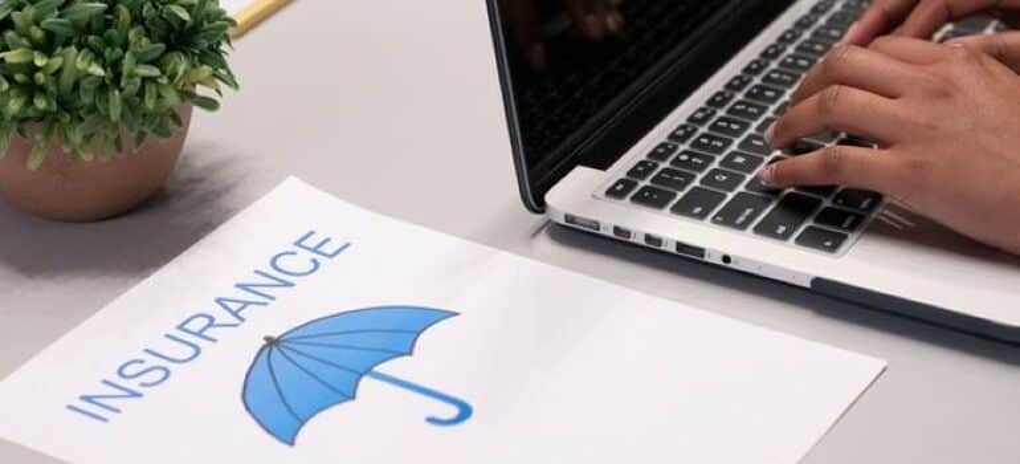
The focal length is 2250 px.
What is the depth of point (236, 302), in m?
0.857
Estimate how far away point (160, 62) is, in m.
0.860
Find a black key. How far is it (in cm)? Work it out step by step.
Location: (787, 216)
Edge pixels: (758, 233), (815, 198)
Apparent size = √((815 − 758)² + (233 − 198)²) = 67 px
Physical size ≈ 2.6 cm
Depth = focal length × physical size ÷ apparent size = 2250 × 2.6 ÷ 67 = 87.3 cm
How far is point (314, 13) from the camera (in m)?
1.096
